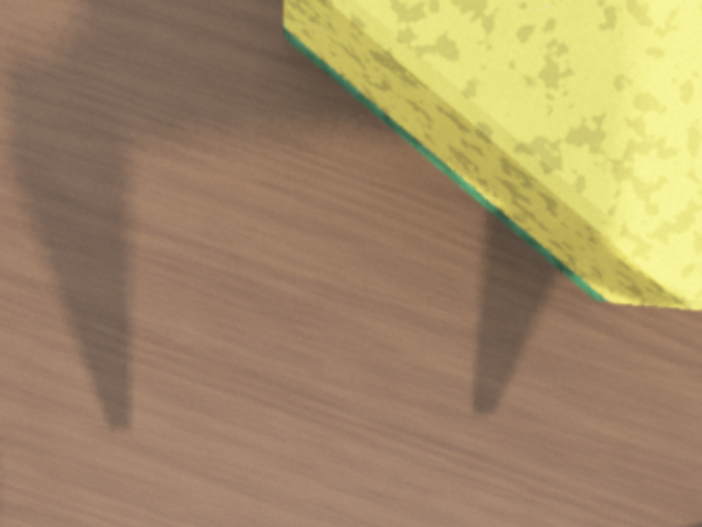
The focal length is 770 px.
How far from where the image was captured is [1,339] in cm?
15.5

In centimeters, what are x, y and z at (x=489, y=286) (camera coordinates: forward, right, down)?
(16.4, 2.9, 0.5)

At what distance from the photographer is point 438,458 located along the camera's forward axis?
6.40 inches

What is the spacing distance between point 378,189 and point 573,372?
5.6 centimetres

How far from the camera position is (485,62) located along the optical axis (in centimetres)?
12.3

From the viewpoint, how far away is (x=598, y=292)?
15.8cm

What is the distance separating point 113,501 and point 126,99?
3.32 inches

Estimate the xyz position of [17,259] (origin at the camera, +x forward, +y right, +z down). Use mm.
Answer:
(155, -69, -1)

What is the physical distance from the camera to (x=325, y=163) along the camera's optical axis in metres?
0.16

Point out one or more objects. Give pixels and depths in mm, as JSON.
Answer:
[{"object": "sponge", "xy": [602, 46], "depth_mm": 125}]

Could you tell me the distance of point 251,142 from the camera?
0.16 meters

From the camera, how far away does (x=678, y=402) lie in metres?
0.17

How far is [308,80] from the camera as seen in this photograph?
0.16 m
